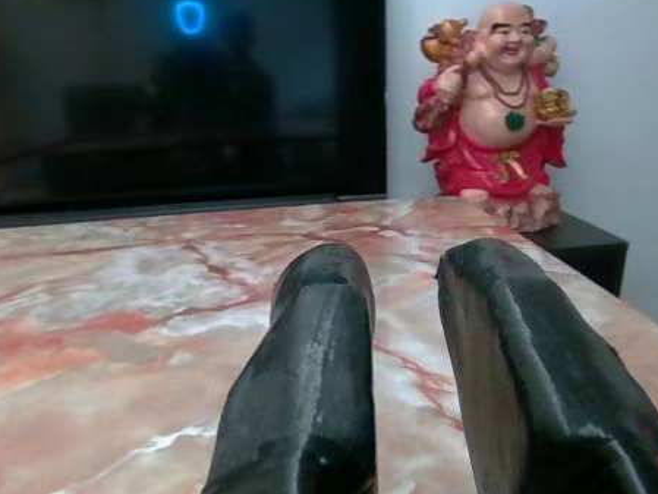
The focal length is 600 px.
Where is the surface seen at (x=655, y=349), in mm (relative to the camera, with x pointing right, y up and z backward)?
(229, -72, -409)

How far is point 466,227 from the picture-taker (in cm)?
72.3

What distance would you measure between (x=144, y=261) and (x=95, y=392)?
0.904ft

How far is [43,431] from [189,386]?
8.9 cm

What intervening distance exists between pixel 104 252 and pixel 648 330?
1.825 ft

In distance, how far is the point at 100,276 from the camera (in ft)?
1.950

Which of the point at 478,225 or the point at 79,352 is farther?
the point at 478,225

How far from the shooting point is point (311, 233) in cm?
71.5

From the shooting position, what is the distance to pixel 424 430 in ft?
1.055

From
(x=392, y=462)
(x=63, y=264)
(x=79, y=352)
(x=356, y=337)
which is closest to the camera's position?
(x=356, y=337)

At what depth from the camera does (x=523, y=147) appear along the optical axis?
124.9 cm

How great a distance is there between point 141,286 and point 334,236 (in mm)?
240

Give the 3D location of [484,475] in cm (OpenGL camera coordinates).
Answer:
(2.1, -3.2, -7.9)

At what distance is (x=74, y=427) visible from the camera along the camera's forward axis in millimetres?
338

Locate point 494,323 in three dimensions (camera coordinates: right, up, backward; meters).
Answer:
(0.021, -0.010, -0.074)

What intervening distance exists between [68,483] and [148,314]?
0.212 m

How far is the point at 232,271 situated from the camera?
58.9cm

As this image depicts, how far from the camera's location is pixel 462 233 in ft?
2.302

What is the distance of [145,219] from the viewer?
0.828 metres

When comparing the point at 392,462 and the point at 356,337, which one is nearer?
the point at 356,337

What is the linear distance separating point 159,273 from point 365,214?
0.312 m

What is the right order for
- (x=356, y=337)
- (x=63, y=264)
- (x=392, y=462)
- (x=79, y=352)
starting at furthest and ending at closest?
(x=63, y=264) → (x=79, y=352) → (x=392, y=462) → (x=356, y=337)
